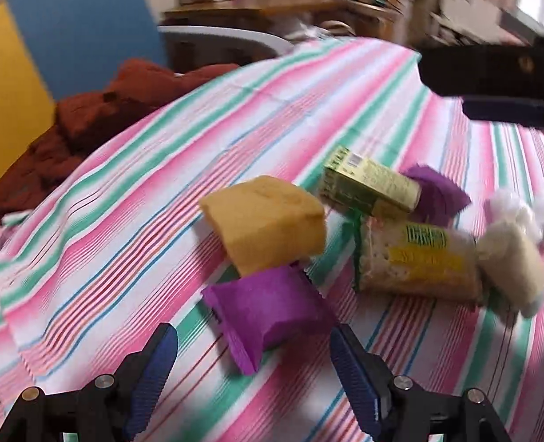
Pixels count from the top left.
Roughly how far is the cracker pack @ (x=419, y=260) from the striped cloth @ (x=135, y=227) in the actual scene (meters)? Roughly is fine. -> 0.20
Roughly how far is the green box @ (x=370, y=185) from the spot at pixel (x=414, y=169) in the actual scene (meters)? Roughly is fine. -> 0.05
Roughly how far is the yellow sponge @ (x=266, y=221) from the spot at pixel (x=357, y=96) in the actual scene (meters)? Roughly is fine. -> 0.25
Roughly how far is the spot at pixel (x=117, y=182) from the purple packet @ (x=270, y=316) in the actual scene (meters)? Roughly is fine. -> 0.19
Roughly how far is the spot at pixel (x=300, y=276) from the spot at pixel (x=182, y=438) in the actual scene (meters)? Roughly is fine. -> 0.12
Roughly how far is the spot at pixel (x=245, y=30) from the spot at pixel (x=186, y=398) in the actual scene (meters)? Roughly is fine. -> 0.70
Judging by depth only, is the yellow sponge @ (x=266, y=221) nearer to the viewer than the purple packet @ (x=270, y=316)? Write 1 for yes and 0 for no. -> 0
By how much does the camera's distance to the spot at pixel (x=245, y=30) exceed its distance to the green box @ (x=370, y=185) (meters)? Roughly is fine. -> 0.36
